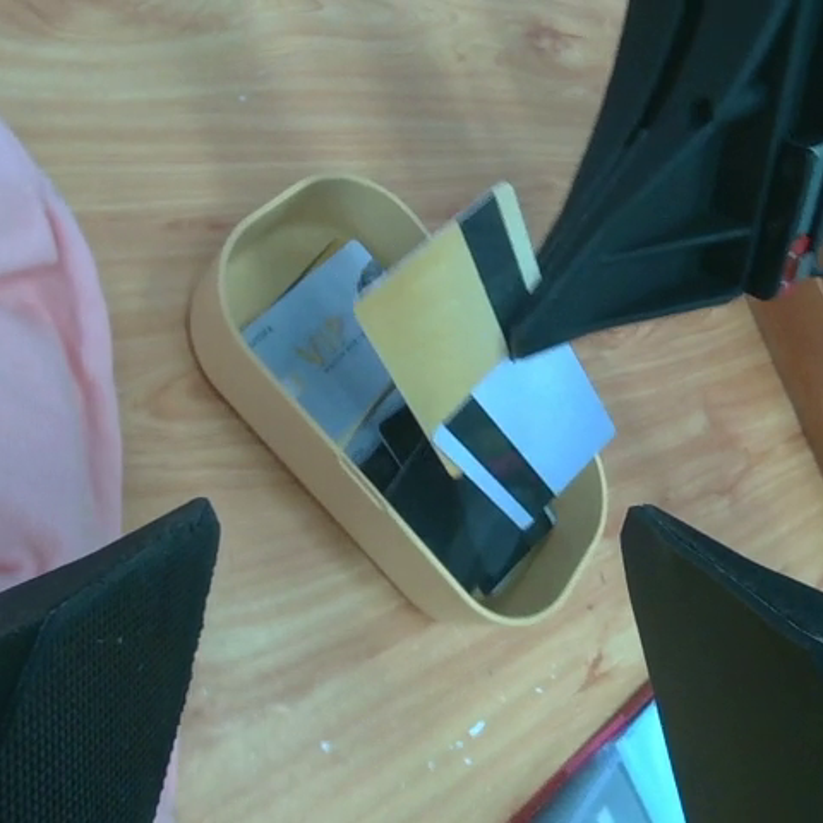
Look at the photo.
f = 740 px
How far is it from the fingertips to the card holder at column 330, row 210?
The gap is 190 millimetres.
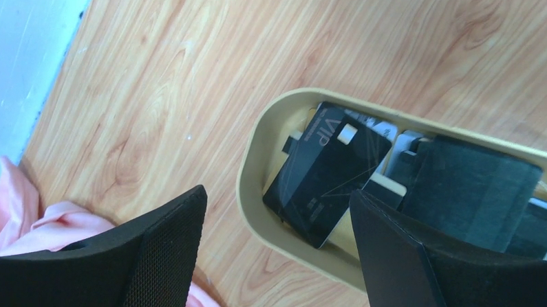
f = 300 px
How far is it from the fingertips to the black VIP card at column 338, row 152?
The gap is 62 millimetres.
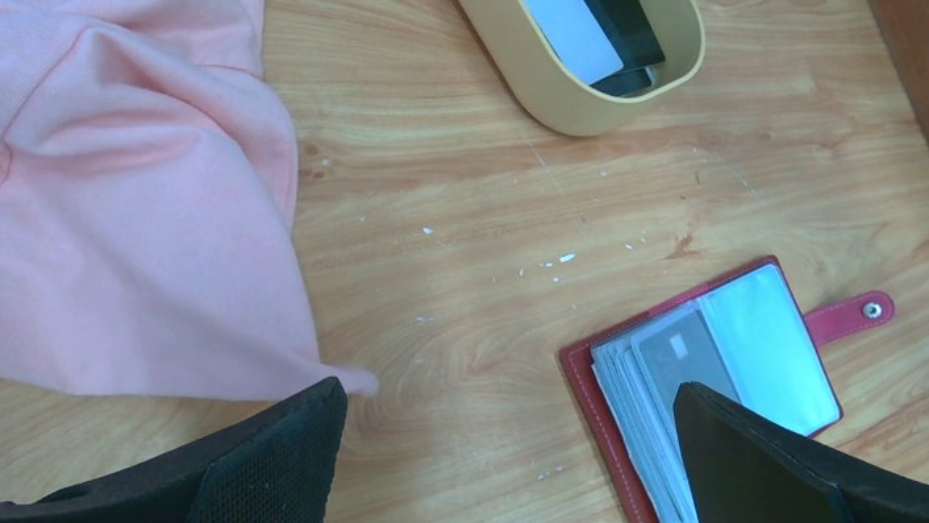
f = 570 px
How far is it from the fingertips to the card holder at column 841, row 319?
The gap is 273 millimetres.
